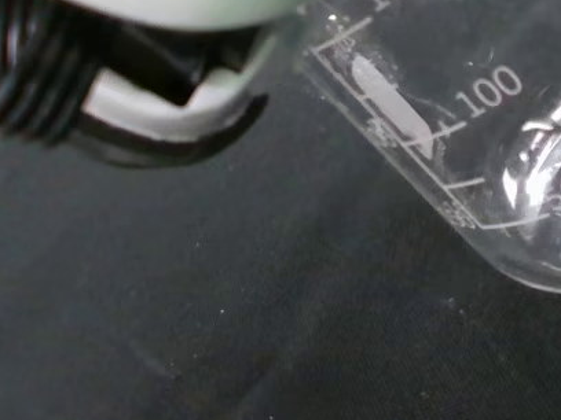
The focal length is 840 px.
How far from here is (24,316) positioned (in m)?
0.269

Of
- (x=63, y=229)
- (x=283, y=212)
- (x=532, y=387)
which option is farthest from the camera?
(x=63, y=229)

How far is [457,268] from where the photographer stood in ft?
0.523

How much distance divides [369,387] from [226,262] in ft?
0.229

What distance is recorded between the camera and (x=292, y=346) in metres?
0.176

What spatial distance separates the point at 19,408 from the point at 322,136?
10.8 cm

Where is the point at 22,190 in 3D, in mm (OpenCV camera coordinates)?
(-104, -8, 350)

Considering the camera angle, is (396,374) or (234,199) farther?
(234,199)

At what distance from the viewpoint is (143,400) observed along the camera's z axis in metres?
0.197

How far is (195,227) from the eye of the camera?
0.237 m

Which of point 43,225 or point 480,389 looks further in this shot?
point 43,225

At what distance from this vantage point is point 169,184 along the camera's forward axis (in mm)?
266

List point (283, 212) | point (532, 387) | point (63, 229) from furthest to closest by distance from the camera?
point (63, 229) > point (283, 212) > point (532, 387)

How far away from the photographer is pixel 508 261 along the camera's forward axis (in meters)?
0.149

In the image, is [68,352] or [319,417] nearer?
[319,417]

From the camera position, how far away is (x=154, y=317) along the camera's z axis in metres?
0.219

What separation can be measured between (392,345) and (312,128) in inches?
3.54

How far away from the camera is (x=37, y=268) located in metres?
0.287

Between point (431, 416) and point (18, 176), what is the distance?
26.5cm

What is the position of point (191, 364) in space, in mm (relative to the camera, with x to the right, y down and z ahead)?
(-20, 35, 195)

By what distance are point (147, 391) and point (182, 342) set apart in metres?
0.013

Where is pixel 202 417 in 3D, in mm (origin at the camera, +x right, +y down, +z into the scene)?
(-16, 44, 179)

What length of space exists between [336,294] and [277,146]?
0.236 feet
